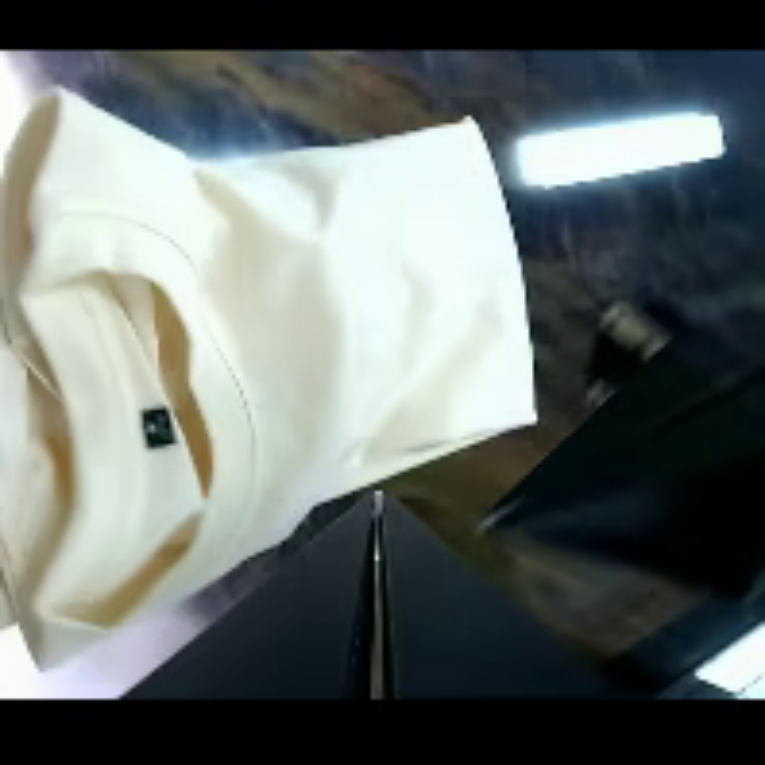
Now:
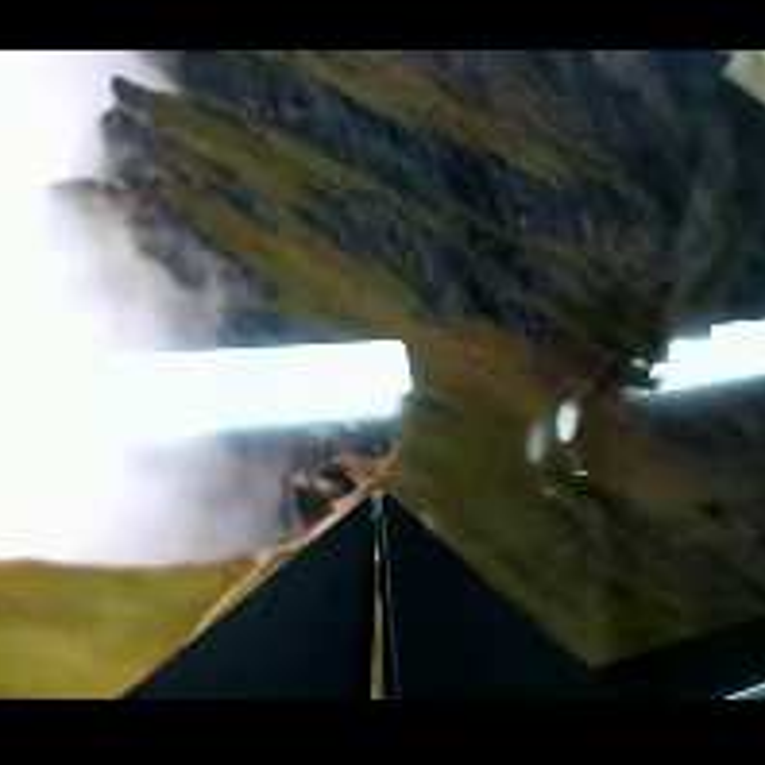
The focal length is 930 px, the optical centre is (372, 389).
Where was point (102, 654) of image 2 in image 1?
out of view
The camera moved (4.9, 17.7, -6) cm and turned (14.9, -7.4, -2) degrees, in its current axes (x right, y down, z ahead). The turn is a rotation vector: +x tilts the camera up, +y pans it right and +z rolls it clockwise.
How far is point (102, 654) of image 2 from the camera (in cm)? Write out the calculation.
In image 1: out of view, so can't triangulate
Estimated depth ≈ 40.8 cm
